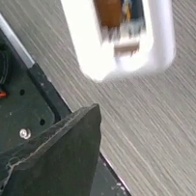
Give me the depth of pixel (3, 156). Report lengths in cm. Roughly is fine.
11 cm.
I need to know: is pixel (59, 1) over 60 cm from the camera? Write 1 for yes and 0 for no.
0
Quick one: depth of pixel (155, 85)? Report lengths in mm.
389 mm.
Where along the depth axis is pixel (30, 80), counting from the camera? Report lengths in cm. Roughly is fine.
45 cm.
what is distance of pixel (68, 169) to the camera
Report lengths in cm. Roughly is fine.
12 cm.
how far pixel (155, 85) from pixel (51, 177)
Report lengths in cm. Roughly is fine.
29 cm.
